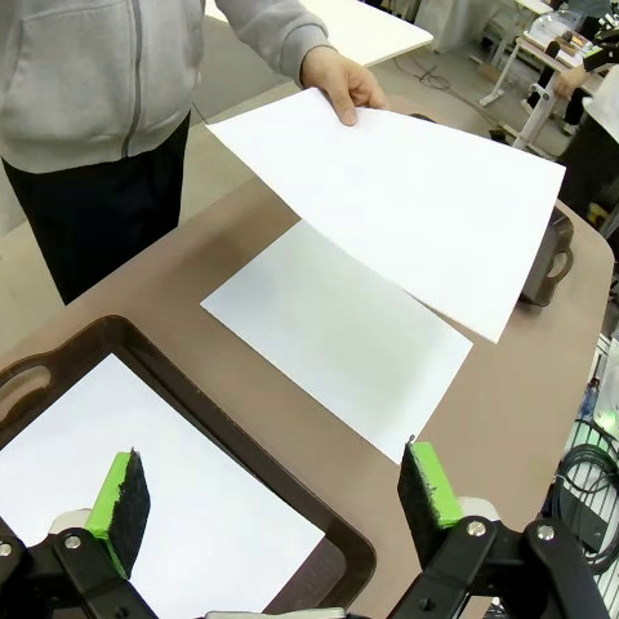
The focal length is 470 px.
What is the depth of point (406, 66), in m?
2.987
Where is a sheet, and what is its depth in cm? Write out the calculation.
Pixel: (352, 338)
Edges: (253, 259), (436, 404)
Size in pixels = √((436 - 253)² + (404 - 259)²) = 233 px
Actual size ≈ 29.3 cm
Depth = focal length · actual size / size in pixels = 470 · 29.3 / 233 = 59.1 cm
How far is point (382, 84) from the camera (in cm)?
273.9
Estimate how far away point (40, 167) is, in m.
0.555
